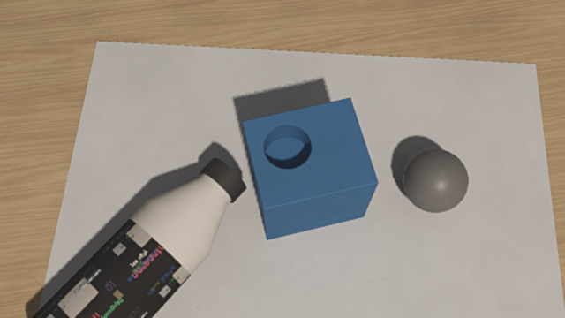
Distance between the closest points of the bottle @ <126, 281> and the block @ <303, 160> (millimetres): 6
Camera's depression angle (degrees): 68
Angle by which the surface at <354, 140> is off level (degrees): 0
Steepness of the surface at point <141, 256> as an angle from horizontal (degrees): 9
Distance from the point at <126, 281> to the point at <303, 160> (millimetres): 127
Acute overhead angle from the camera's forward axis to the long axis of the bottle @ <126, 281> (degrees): 41
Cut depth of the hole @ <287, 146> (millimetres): 18
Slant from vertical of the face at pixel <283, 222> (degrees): 0
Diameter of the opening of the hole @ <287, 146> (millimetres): 29
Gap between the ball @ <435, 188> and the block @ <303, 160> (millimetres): 28
